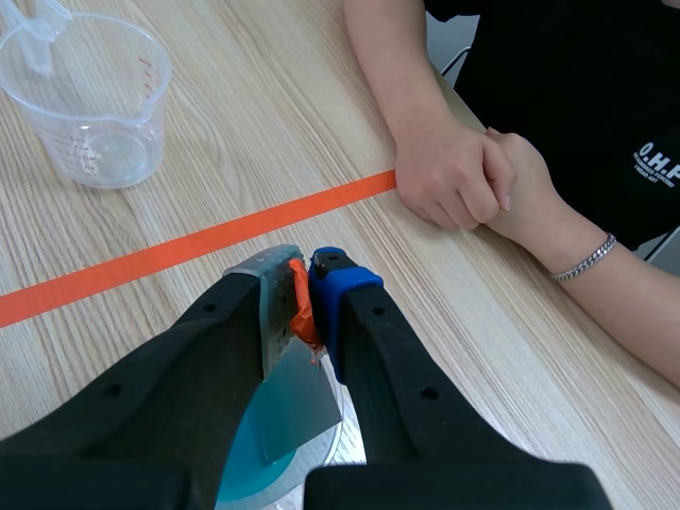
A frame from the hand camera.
farther from lens, the point at (643, 374) or the point at (215, 364) = point at (643, 374)
viewer distance to the point at (628, 337) (m) = 0.379
the point at (13, 254) distance from viewpoint (m) = 0.266
the point at (593, 352) depth (from camera) (m) = 0.383
depth to the point at (176, 203) (m) = 0.320
the point at (593, 352) to the point at (176, 203) straight line (m) = 0.389
camera depth of the point at (423, 217) (m) = 0.394
dist the point at (423, 217) to the point at (628, 337) (m) = 0.219
